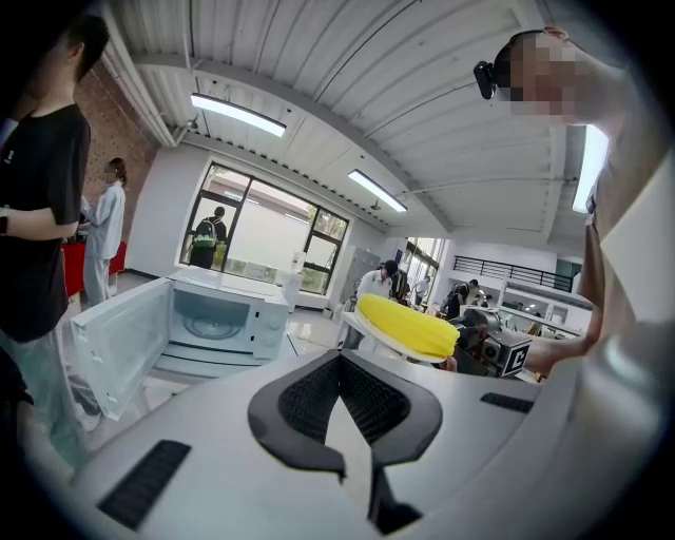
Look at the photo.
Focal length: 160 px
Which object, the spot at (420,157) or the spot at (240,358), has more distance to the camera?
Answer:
spot at (420,157)
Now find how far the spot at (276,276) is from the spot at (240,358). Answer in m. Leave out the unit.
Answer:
3.39
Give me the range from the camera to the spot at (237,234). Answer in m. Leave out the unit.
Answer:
3.12
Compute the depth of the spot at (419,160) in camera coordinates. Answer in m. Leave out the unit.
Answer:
1.73
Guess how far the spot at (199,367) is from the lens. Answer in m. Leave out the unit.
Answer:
0.39
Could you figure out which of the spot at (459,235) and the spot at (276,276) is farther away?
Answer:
spot at (276,276)
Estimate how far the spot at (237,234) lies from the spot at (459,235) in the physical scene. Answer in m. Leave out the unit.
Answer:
4.78
